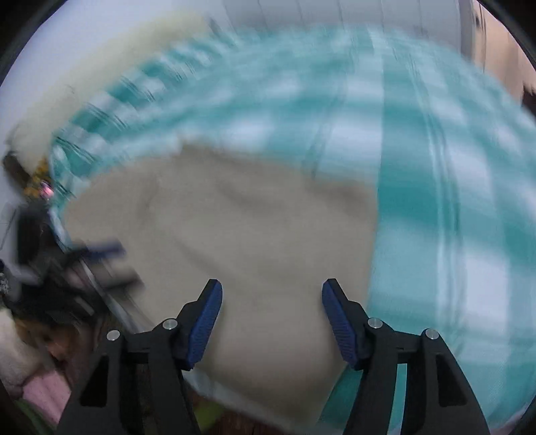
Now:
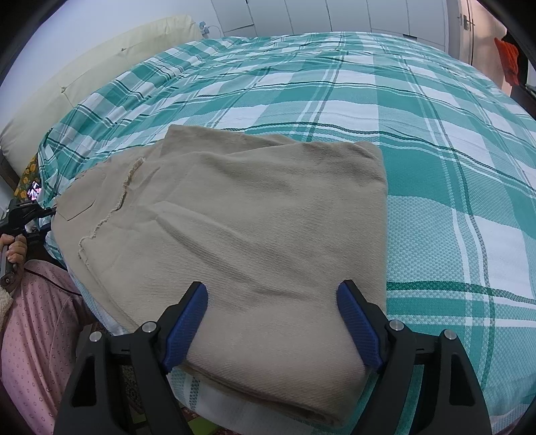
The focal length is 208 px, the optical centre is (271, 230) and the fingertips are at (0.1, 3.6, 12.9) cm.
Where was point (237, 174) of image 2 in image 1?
[244, 197]
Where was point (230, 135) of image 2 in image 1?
[240, 159]
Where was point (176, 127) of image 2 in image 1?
[189, 146]
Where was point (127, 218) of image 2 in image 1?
[142, 227]
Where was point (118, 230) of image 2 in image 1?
[133, 237]
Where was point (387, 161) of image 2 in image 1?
[384, 187]
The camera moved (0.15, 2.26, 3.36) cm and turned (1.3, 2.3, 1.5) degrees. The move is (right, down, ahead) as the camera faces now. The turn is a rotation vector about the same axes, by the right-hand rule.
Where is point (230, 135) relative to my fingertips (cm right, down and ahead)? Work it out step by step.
Same point in image 1: (240, 159)
Lens distortion: too large to triangulate
Depth ≈ 21.9 cm
Right of the camera ≈ -4.6 cm
Down from the camera ≈ -11.0 cm
Offset = (right, down, depth) - fingertips = (-4.6, -11.0, 21.9) - (0.1, 3.6, 12.9) = (-4.7, -14.6, 9.0) cm
Between the fingers? no
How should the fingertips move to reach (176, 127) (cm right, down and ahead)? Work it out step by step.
Same point in image 1: (189, 146)
Lens distortion: too large to triangulate
Depth ≈ 24.7 cm
Right of the camera ≈ -13.5 cm
Down from the camera ≈ -14.6 cm
Offset = (right, down, depth) - fingertips = (-13.5, -14.6, 24.7) - (0.1, 3.6, 12.9) = (-13.6, -18.2, 11.8) cm
Between the fingers? no
